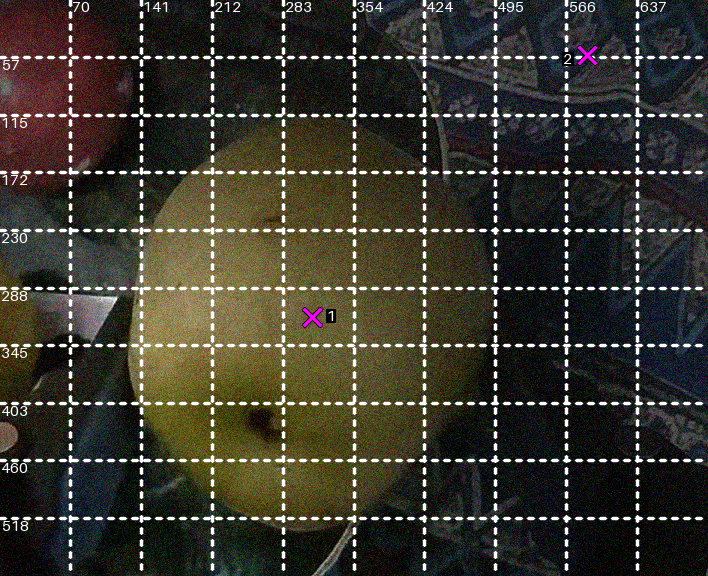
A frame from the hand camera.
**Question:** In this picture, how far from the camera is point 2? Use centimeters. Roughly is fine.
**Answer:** 20

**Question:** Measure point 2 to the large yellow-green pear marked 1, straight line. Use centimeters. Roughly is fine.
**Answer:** 16

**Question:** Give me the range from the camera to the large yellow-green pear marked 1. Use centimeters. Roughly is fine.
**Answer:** 8

